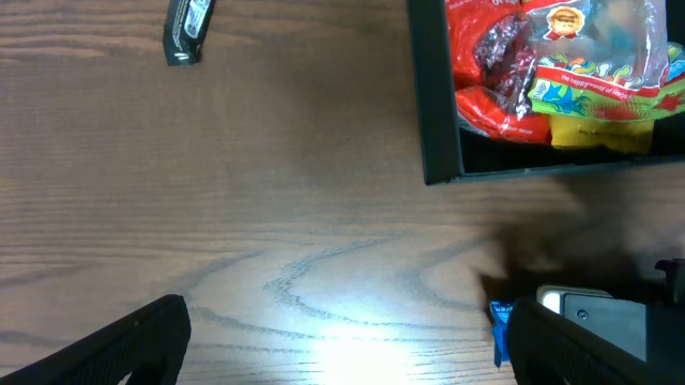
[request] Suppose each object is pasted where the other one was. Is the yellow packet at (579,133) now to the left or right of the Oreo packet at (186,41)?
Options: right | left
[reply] left
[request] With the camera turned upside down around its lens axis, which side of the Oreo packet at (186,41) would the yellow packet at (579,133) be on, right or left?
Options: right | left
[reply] left
